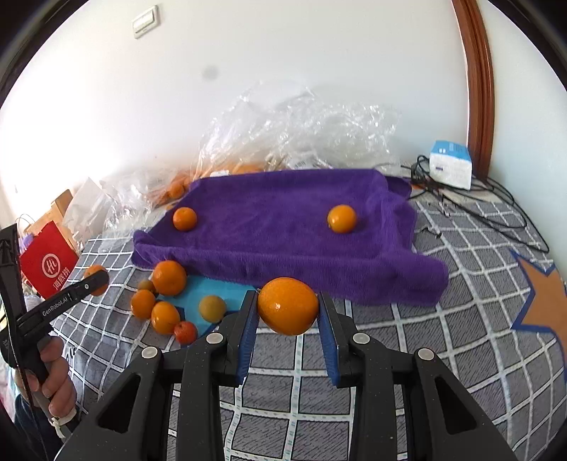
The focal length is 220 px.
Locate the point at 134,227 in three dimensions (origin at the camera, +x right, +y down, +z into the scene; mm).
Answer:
(-310, -29, 362)

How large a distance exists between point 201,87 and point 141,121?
21.5 centimetres

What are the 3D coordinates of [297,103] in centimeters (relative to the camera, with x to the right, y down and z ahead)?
(2.0, -29.3, 39.7)

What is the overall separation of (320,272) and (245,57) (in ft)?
1.570

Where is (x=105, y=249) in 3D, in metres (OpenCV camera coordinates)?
(-0.366, 0.015, 0.327)

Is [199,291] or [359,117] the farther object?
[359,117]

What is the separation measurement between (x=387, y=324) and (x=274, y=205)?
9.42 inches

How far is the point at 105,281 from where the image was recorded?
0.193 m

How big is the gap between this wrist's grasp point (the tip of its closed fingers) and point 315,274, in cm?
6.8

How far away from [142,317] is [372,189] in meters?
0.345

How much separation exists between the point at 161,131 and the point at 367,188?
21.18 inches

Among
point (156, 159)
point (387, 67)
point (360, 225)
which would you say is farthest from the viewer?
point (156, 159)

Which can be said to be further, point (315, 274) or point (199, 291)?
point (199, 291)

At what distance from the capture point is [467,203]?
0.885 feet

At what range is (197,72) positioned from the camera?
36.8 centimetres

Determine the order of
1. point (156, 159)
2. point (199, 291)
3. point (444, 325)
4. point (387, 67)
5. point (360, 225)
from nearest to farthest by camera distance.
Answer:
point (444, 325) < point (199, 291) < point (360, 225) < point (387, 67) < point (156, 159)

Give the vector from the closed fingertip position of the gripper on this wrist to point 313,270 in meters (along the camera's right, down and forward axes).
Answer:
(0.021, -0.011, 0.062)

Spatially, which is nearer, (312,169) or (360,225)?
(360,225)

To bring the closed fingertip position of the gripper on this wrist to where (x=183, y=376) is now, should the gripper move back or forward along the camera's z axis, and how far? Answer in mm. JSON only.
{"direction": "back", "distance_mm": 75}

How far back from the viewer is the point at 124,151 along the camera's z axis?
49.9 centimetres

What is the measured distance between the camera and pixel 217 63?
0.356m

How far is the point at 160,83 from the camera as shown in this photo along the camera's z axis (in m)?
0.378

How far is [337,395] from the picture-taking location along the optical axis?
0.126 metres

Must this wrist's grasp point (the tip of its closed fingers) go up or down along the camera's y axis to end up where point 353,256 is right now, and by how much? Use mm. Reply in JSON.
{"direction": "up", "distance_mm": 21}

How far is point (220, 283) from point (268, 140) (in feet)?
1.077

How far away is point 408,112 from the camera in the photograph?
38.6cm

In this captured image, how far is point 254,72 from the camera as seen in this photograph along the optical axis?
1.225ft
